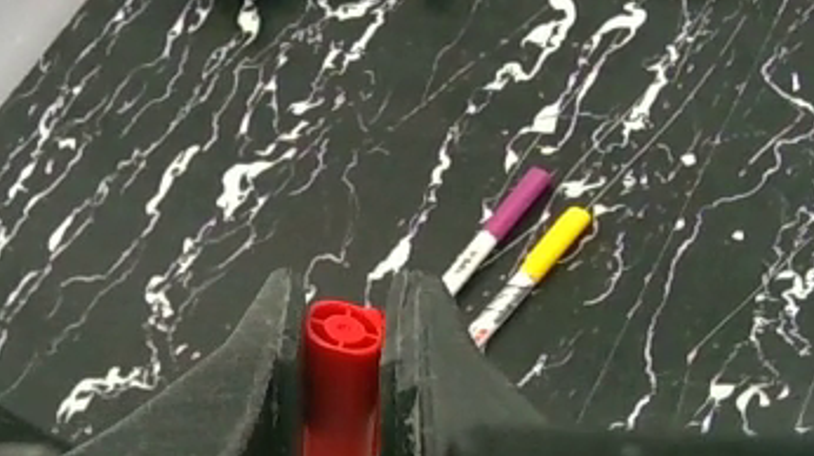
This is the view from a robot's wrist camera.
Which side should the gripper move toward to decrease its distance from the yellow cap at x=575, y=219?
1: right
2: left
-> 1
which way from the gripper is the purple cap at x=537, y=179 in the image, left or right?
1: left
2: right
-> 2
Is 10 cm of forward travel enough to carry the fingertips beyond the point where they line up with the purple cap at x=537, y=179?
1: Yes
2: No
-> 2
